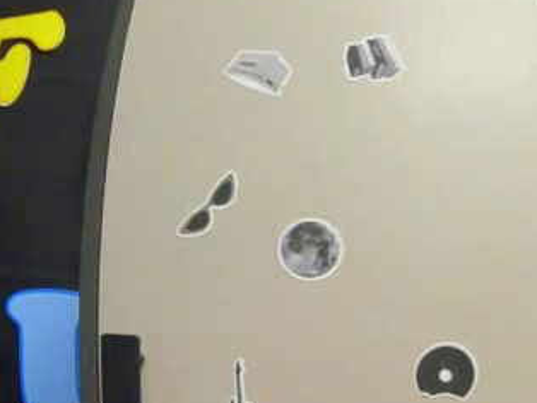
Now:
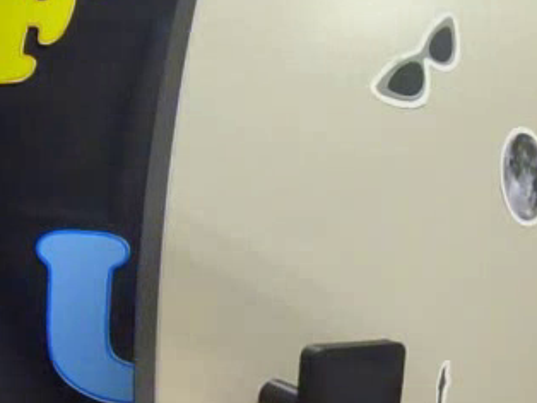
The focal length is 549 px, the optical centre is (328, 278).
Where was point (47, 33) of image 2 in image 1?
[4, 94]
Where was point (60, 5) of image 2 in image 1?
[16, 66]
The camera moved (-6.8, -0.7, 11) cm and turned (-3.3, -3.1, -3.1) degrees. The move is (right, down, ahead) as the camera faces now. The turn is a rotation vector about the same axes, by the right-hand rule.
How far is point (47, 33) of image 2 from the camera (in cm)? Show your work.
Same point in image 1: (4, 94)
Lens distortion: too large to triangulate
Estimated depth: about 72.0 cm
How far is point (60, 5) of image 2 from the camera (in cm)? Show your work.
Same point in image 1: (16, 66)
Lens distortion: too large to triangulate
Estimated depth: about 72.3 cm
